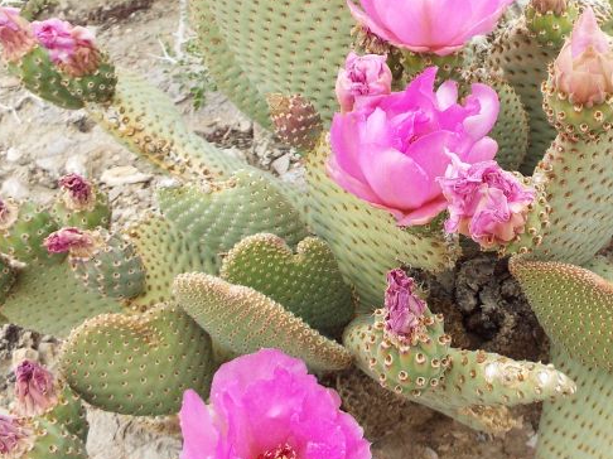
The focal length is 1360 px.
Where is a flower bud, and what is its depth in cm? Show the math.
Location: (587, 63)
Opposite edges: (585, 105), (588, 6)
Span in pixels = √((588 − 585)² + (105 − 6)²) = 99 px
Physical span ≈ 3.1 cm
Depth = focal length × physical span ÷ span in pixels = 1360 × 3.1 ÷ 99 = 42.6 cm
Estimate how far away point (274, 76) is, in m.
0.55
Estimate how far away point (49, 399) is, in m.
0.48
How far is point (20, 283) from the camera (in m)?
0.52
